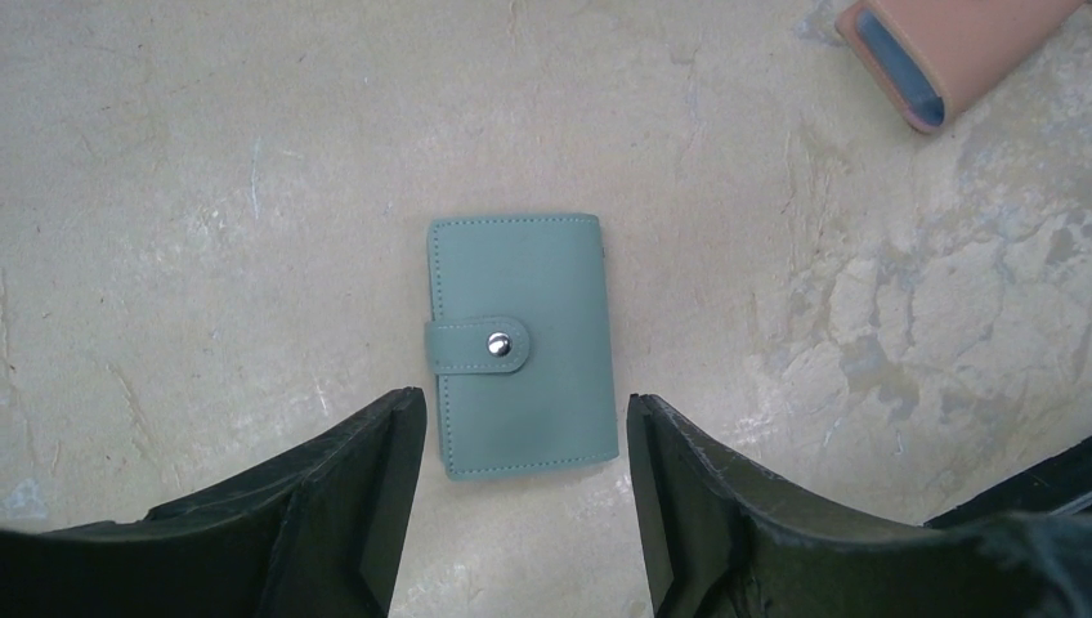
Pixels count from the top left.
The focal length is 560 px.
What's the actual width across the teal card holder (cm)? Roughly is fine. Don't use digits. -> Eight centimetres.
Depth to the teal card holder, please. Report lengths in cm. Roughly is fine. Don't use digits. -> Twenty-two centimetres.
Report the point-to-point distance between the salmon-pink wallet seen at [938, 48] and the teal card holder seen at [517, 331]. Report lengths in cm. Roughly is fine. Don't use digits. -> Twenty-three centimetres.
